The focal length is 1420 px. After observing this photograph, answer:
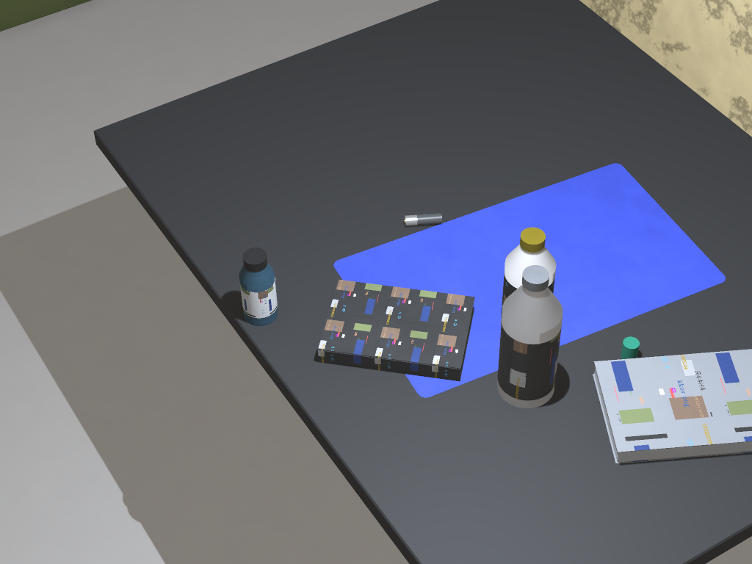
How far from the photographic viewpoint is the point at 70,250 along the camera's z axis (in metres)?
2.824

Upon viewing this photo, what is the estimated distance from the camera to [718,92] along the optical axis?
2.180 metres

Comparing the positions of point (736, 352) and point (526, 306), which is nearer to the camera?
point (526, 306)

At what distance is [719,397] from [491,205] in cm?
44.3

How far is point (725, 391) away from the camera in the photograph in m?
1.693

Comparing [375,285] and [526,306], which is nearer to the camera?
[526,306]

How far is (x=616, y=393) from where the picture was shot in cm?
169.3

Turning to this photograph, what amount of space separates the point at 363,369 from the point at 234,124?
20.33 inches

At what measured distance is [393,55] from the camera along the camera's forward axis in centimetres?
220.2

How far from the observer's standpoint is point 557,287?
1.848 meters

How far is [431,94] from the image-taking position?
213.3 centimetres

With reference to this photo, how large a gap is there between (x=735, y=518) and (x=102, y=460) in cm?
123.5

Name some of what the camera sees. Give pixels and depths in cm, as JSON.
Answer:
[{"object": "book", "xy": [396, 330], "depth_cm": 176.8}, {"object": "cylinder", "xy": [630, 348], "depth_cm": 173.9}]

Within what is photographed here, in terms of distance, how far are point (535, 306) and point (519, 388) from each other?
0.128m

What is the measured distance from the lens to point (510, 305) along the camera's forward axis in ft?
5.321

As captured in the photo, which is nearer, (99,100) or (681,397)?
(681,397)

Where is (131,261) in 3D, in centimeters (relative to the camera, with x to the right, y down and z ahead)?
(-48.2, -4.0, 280.0)

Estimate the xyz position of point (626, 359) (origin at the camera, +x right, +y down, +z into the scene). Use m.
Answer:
(0.306, 0.095, 1.730)
